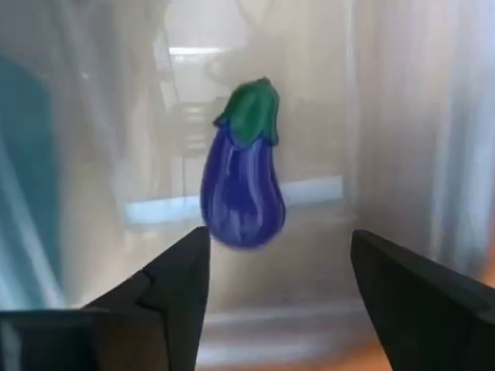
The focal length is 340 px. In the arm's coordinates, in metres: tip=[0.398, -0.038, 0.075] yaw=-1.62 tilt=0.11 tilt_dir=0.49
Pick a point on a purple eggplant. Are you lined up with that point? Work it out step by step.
Purple eggplant: at (244, 173)
Where the gripper would land: (276, 214)
Error right in the image: about -0.013 m
Error up in the image: about 0.016 m
Image right, in the arm's axes = (cos(yaw), sin(yaw)) = (cos(-1.62), sin(-1.62)) = (-0.049, -0.999)
Image up, in the arm's axes = (-sin(yaw), cos(yaw)) = (0.999, -0.049)
Move = error right * image right + error up * image up = -0.013 * (-0.049, -0.999) + 0.016 * (0.999, -0.049) = (0.017, 0.012) m
New position = tip + move = (0.398, -0.038) + (0.017, 0.012) = (0.415, -0.026) m
Distance to move = sqrt(0.017^2 + 0.012^2) = 0.021 m
Lined up (within 0.02 m)? 0.021 >= 0.02, so no
